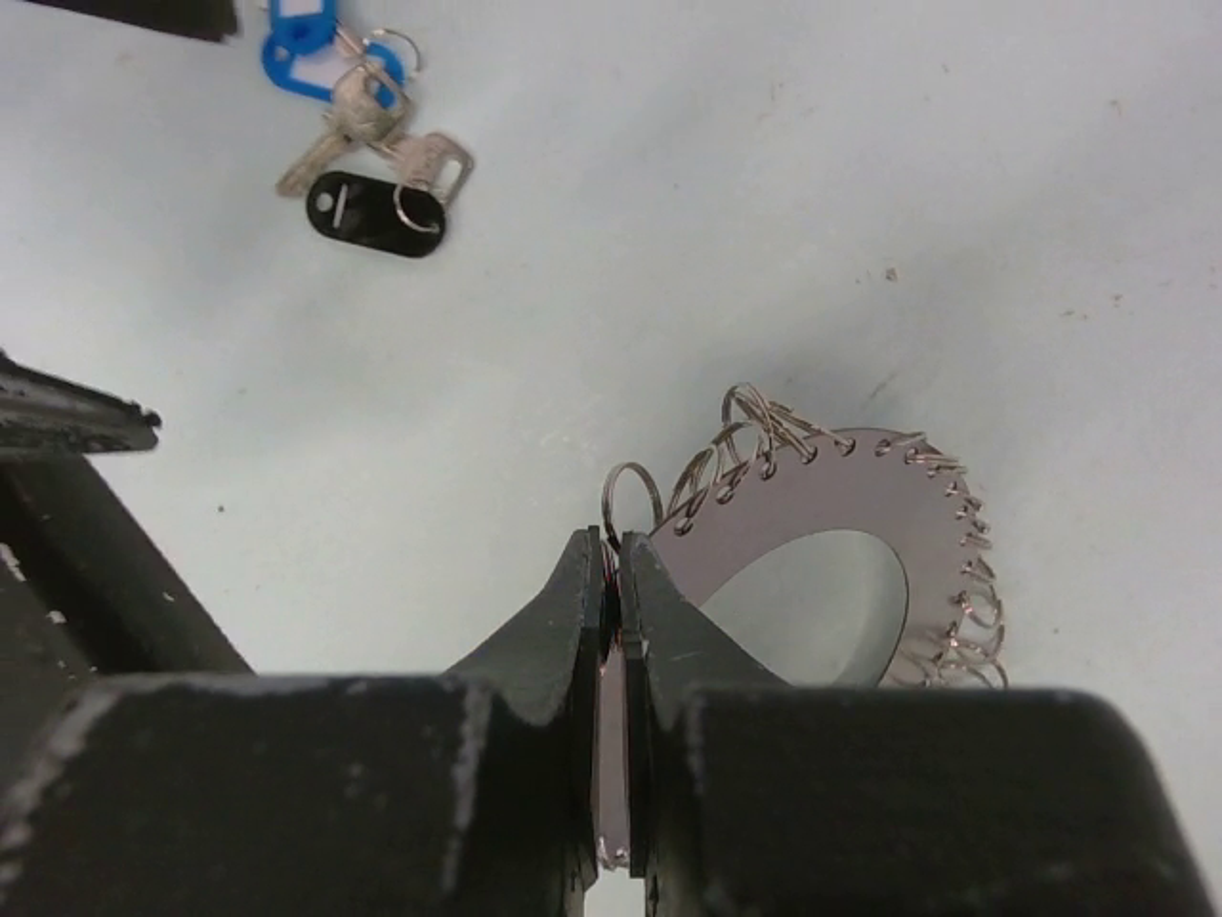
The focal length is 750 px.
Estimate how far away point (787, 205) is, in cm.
23.9
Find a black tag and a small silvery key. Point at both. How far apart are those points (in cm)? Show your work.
Black tag: pixel (350, 209), depth ≈ 24.2 cm
Small silvery key: pixel (358, 119), depth ≈ 24.1 cm
Offset across the image ≈ 2.9 cm
Depth offset = 24.2 - 24.1 = 0.1 cm
Distance = sqrt(offset across the image^2 + depth offset^2) = sqrt(2.9^2 + 0.1^2) = 2.9 cm
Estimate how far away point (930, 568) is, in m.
0.21
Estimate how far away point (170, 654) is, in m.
0.26
